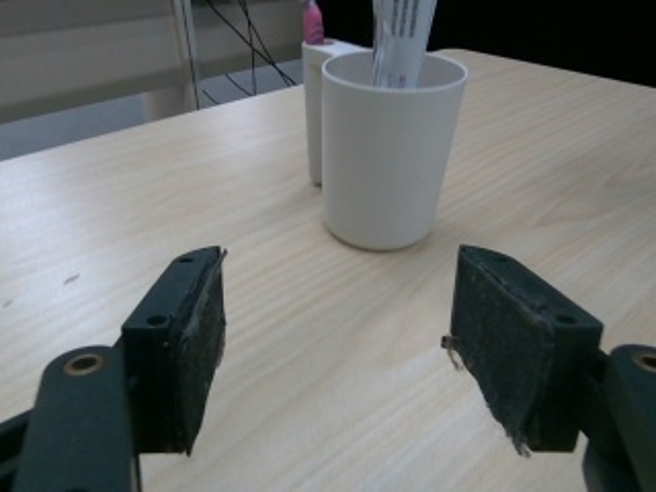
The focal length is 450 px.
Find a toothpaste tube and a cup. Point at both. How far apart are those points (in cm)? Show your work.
Toothpaste tube: pixel (394, 56), depth ≈ 20.4 cm
Cup: pixel (386, 126), depth ≈ 21.5 cm
Difference across the image ≈ 2.9 cm
Depth difference = 21.5 − 20.4 = 1.1 cm
Total distance = √(difference across the image² + depth difference²) = √(2.9² + 1.1²) = 3.1 cm
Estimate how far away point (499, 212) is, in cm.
29.9
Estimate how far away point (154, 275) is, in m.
0.246
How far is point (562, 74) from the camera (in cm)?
57.2
